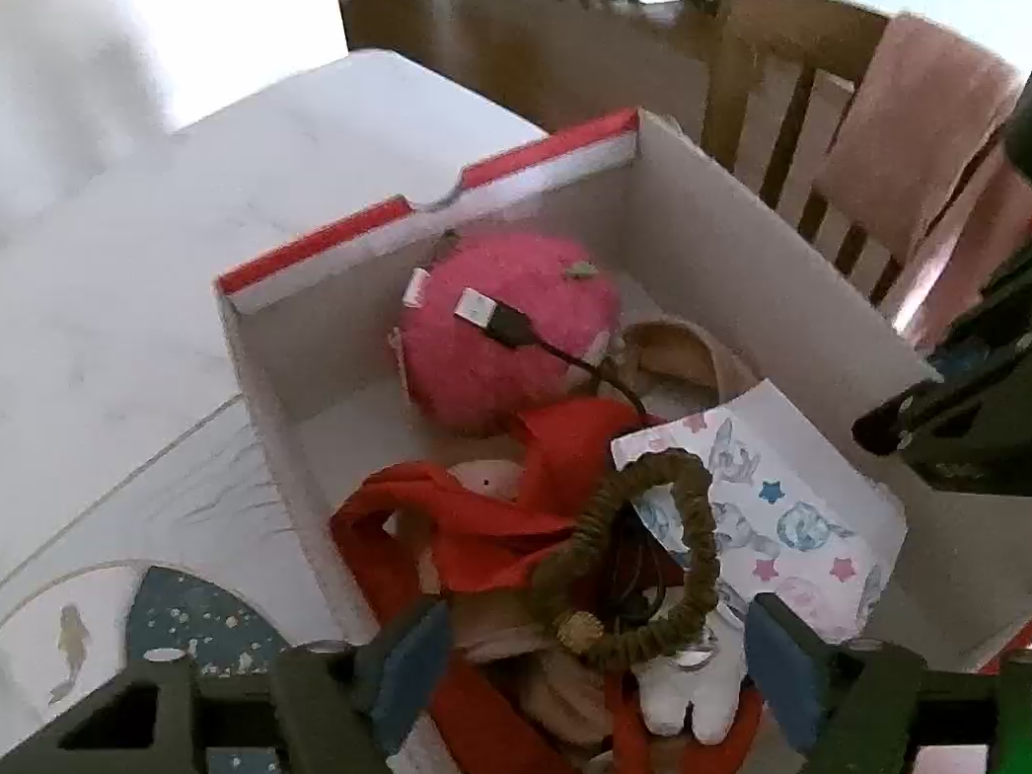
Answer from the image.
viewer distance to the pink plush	28 cm
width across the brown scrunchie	7 cm
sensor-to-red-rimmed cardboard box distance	26 cm
